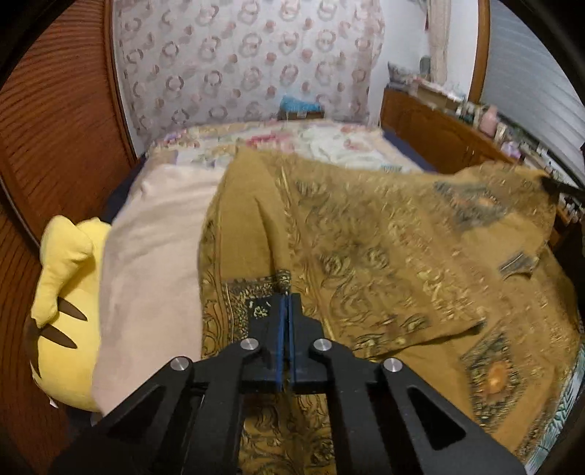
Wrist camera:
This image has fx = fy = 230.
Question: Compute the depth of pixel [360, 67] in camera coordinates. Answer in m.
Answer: 1.48 m

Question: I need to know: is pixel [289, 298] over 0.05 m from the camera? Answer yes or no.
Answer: yes

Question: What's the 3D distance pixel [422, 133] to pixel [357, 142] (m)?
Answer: 0.91 m

